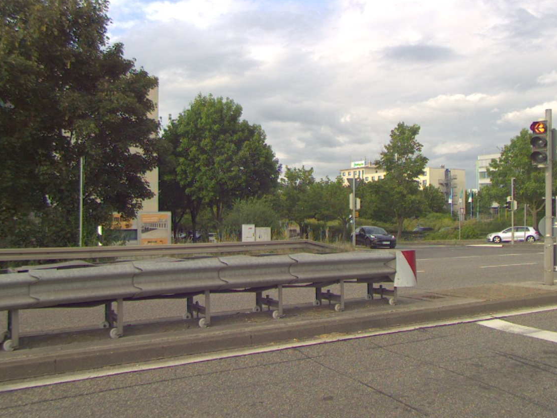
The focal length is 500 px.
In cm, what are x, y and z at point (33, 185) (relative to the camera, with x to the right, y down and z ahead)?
(-823, -77, 1631)

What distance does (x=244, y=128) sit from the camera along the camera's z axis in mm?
42208

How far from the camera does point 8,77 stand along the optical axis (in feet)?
44.7

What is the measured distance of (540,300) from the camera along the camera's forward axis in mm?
8248

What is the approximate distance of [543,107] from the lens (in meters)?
9.71

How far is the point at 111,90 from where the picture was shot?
50.9 ft

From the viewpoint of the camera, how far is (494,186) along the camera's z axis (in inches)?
2059

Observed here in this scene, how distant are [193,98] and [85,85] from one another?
82.8 feet

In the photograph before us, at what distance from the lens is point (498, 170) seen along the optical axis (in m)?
52.2

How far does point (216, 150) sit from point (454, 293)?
34.8 m

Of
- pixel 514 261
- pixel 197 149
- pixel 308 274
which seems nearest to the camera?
pixel 308 274

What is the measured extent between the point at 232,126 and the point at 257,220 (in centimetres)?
1086

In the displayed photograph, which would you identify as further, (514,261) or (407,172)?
(407,172)

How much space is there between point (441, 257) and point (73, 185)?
1325cm

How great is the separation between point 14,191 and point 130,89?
16.4 feet

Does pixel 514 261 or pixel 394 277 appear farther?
pixel 514 261

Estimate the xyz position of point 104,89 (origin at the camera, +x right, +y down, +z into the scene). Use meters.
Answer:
(-5.53, -3.64, 15.49)

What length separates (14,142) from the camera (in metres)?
18.3

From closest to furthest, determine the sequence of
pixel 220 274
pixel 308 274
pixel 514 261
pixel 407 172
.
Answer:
1. pixel 220 274
2. pixel 308 274
3. pixel 514 261
4. pixel 407 172

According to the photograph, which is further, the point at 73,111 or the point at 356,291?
the point at 73,111

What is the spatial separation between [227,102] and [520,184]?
31.0m

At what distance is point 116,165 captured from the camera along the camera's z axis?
17945 millimetres

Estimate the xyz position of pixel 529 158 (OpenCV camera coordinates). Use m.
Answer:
(4.79, -0.94, 9.67)
